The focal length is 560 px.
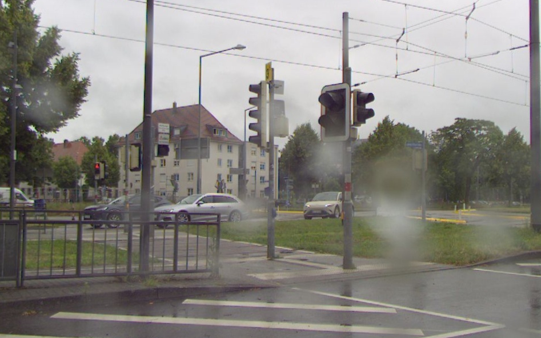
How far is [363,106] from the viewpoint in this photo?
1000 cm

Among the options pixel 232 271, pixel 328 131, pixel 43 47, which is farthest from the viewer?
pixel 43 47

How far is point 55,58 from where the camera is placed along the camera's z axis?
3015cm

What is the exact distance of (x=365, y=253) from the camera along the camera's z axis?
1218 centimetres

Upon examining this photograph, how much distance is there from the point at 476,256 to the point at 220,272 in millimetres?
5280

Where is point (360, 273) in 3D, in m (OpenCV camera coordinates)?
(1.46, 1.64, 9.14)

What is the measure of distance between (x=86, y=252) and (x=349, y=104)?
20.7 ft

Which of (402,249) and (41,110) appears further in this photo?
(41,110)

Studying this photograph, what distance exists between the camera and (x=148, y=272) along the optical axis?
782cm

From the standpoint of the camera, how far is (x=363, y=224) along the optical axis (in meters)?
21.8

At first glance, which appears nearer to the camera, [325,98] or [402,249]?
[325,98]

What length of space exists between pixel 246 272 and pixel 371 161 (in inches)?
2738

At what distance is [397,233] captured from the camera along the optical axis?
56.8 feet

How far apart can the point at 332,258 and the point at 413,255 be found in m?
1.72

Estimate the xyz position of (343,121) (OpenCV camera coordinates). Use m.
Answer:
(1.26, -0.79, 9.87)

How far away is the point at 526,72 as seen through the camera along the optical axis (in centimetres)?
1712

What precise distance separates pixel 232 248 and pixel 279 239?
2.55 metres

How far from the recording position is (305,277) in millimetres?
8889

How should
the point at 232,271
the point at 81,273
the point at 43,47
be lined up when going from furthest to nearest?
the point at 43,47 → the point at 232,271 → the point at 81,273

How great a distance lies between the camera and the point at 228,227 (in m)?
19.8

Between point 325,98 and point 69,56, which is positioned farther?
point 69,56

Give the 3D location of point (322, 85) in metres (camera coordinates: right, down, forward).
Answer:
(0.93, -1.43, 10.16)

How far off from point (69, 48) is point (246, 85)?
2127 cm
